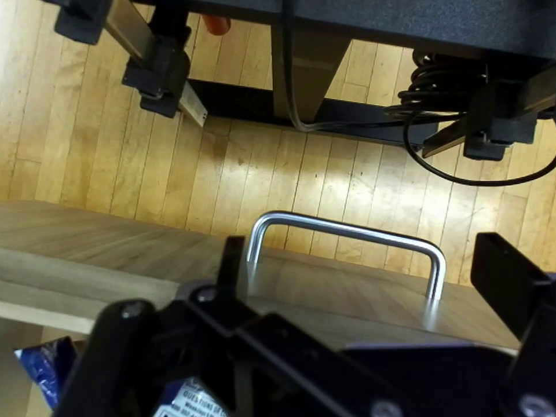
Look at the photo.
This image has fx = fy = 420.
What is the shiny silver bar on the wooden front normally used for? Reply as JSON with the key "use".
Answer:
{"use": "pulling the drawer open and pushing it closed"}
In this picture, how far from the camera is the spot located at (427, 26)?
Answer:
18.6 cm
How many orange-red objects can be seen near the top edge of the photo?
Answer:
Just one
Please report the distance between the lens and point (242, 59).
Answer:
92.3 cm
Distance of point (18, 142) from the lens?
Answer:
95.5 cm
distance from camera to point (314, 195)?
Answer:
96.1 cm
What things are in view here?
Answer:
A wooden drawer with a metal handle, a blue packet inside it, a wood floor, black cables, and a black frame with clamp-like parts.
